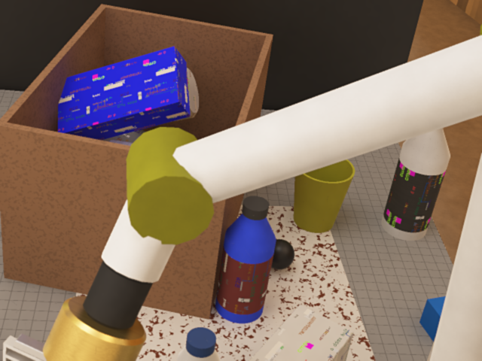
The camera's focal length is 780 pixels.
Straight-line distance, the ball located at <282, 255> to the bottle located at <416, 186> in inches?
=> 8.7 inches.
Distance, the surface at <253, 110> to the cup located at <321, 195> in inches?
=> 6.1 inches.
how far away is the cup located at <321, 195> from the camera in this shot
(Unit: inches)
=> 42.6 inches.
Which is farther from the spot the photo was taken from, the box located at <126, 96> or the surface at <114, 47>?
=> The surface at <114, 47>.
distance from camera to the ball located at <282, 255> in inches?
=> 40.4 inches.
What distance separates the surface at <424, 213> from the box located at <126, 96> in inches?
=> 17.9 inches.
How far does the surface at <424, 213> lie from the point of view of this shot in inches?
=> 44.1 inches.
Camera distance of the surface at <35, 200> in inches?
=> 35.4 inches.
